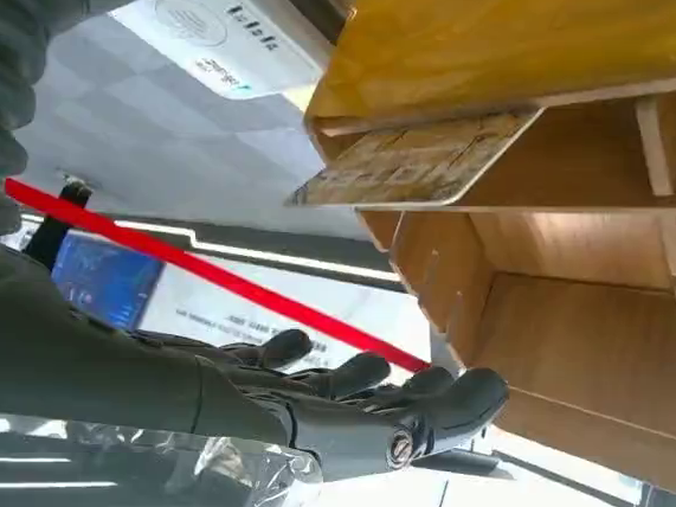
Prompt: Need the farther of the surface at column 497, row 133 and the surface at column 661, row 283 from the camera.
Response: The surface at column 661, row 283

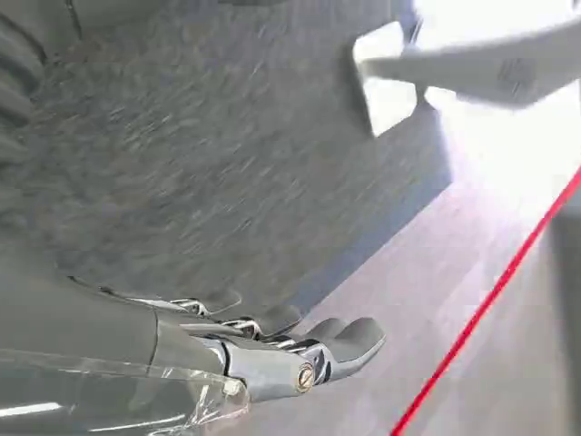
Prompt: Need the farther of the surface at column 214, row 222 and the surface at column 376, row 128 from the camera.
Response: The surface at column 376, row 128

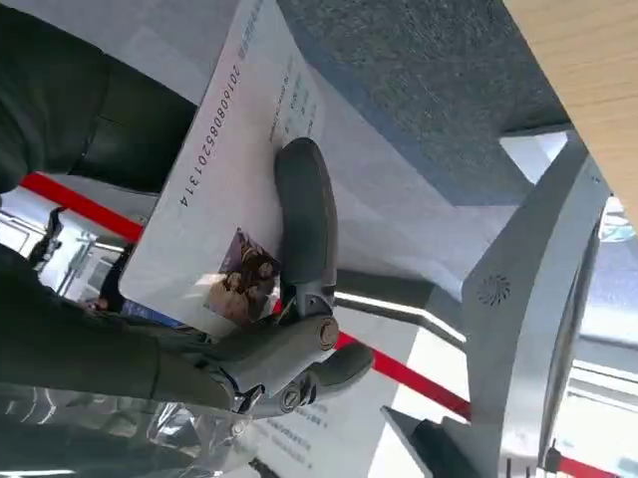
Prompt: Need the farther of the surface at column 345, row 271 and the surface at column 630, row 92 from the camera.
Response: The surface at column 345, row 271

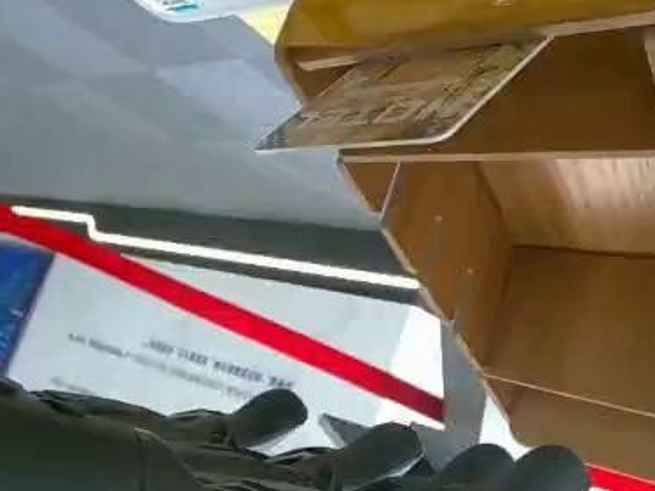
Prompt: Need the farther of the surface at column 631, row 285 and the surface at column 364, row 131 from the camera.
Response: The surface at column 631, row 285

